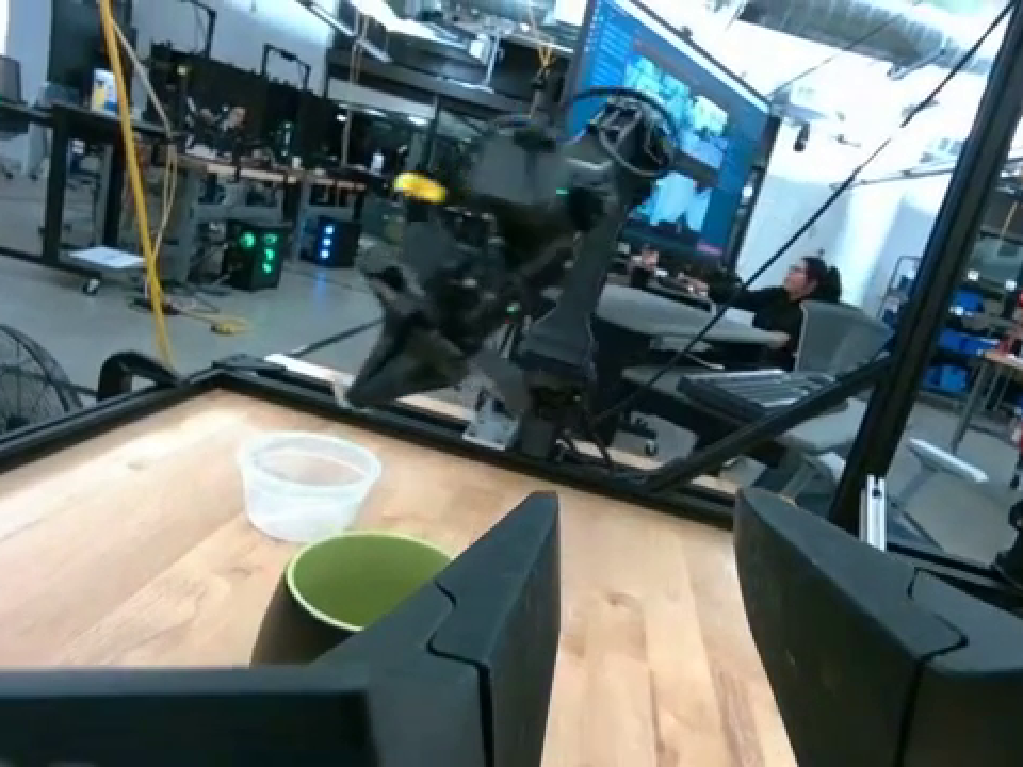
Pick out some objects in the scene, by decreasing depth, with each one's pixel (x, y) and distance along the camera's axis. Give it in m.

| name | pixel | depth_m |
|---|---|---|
| black computer tower | [252, 258] | 3.970 |
| large monitor | [77, 41] | 3.675 |
| black keyboard | [740, 395] | 1.026 |
| clear plastic container | [301, 488] | 0.495 |
| green cup | [333, 589] | 0.337 |

